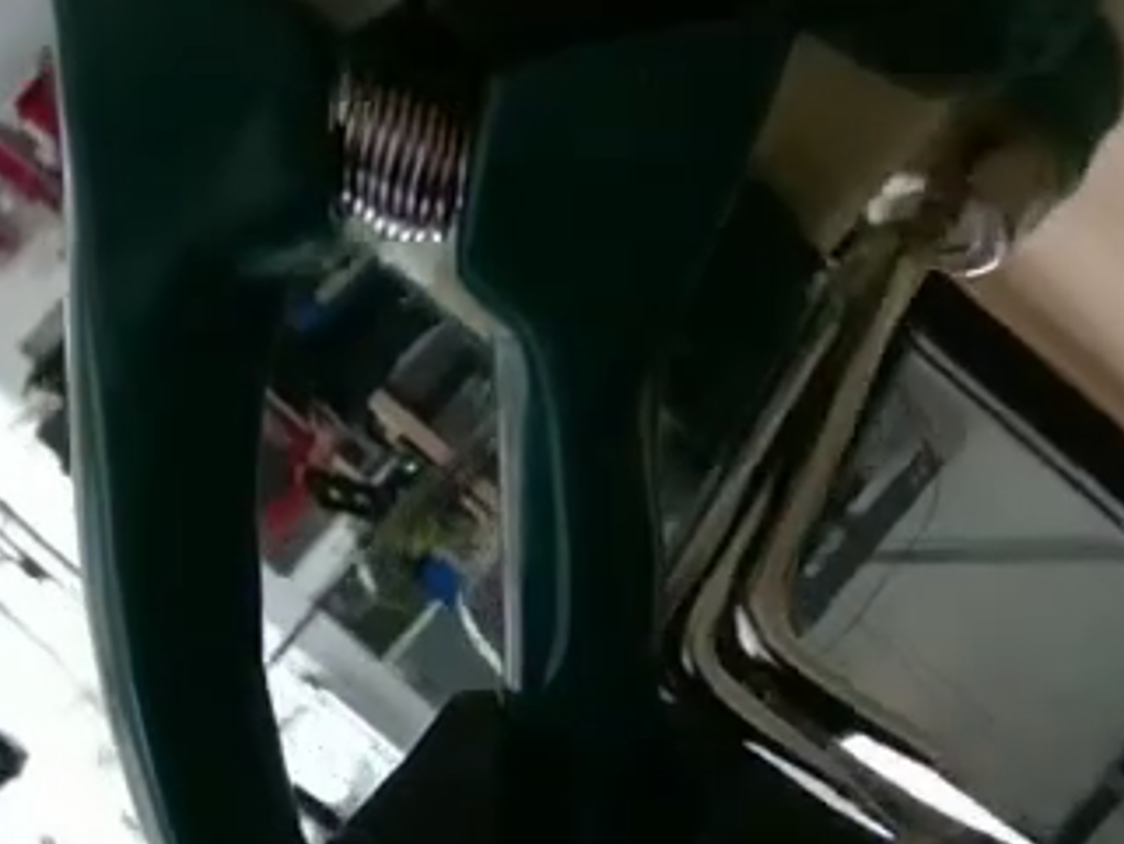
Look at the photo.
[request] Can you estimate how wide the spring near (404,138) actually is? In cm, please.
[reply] approx. 1.0 centimeters
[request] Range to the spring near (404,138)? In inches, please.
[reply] approx. 3.5 inches
